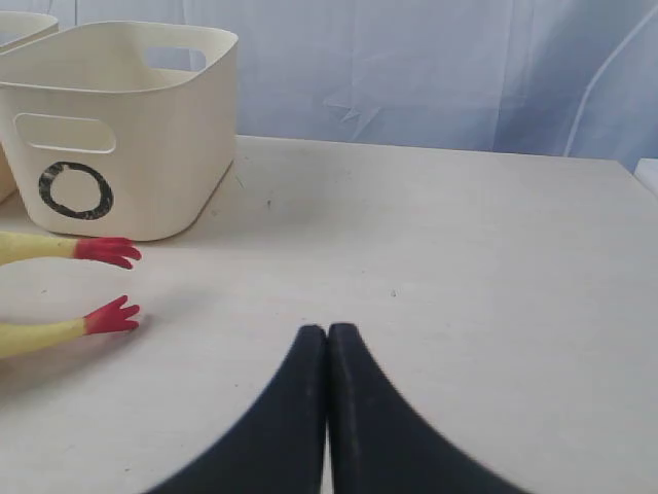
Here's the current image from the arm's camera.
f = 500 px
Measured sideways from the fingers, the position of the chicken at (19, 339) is 19.2 centimetres left.
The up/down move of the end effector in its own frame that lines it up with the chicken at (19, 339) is 10.8 centimetres down.
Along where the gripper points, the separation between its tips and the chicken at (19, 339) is 17.8 centimetres.
